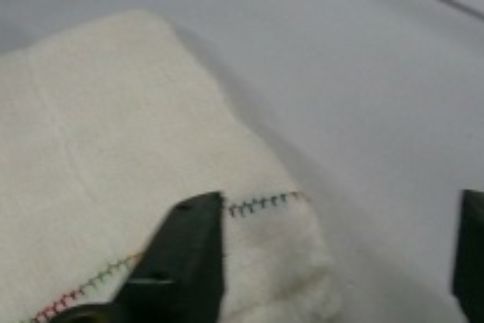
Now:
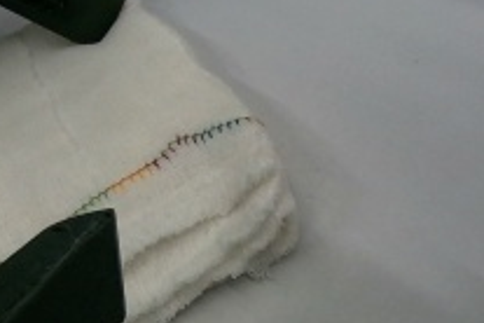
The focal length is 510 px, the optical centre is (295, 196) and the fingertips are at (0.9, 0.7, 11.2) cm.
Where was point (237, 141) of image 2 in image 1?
[282, 222]
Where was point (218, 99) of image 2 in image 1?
[261, 166]
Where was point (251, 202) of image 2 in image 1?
[296, 299]
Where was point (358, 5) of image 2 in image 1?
[404, 60]
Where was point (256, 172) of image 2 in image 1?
[304, 268]
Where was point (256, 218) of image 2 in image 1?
[300, 320]
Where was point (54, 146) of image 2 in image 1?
[68, 196]
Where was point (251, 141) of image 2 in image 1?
[299, 225]
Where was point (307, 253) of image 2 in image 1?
out of view
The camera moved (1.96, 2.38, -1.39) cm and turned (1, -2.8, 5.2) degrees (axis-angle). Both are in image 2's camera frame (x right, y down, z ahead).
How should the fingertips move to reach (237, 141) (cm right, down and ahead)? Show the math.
Match in image 1: (282, 222)
Lens distortion: small
Without the rotation = (282, 222) rotated by (-1, 2.8, -5.2) degrees = (310, 231)
Parallax in y = 231 - 141 = 90 px
Pixels from centre = 231 - 196 = 35 px
Depth = (focal length * move down - pixels from centre * move ahead) / parallax = (510 * 2.38 - 35 * (-1.39)) / 90 = (1213.8 - (-48.65)) / 90 = 1262.45 / 90 = 14.0 cm
Right of the camera = (x - centre x) * depth / focal length = (237 - 295) * 14.0 / 510 = -1.6 cm
Down from the camera = (y - centre y) * depth / focal length = (141 - 196) * 14.0 / 510 = -1.5 cm
Offset = (right, down, depth) - fingertips = (-1.6, -1.5, 14.0) - (0.9, 0.7, 11.2) = (-2.5, -2.2, 2.8) cm
Would closing now pinch that exact spot? no
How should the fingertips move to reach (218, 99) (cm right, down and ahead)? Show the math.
Match in image 1: (261, 166)
Lens distortion: small
Without the rotation = (261, 166) rotated by (-1, 2.8, -5.2) degrees = (284, 177)
Parallax in y = 177 - 99 = 78 px
Pixels from centre = 177 - 196 = -19 px
Depth = (focal length * move down - pixels from centre * move ahead) / parallax = (510 * 2.38 - (-19) * (-1.39)) / 78 = (1213.8 - 26.41) / 78 = 1187.39 / 78 = 15.2 cm
Right of the camera = (x - centre x) * depth / focal length = (218 - 295) * 15.2 / 510 = -2.3 cm
Down from the camera = (y - centre y) * depth / focal length = (99 - 196) * 15.2 / 510 = -2.9 cm
Offset = (right, down, depth) - fingertips = (-2.3, -2.9, 15.2) - (0.9, 0.7, 11.2) = (-3.2, -3.6, 4.0) cm
Would closing now pinch that exact spot? no
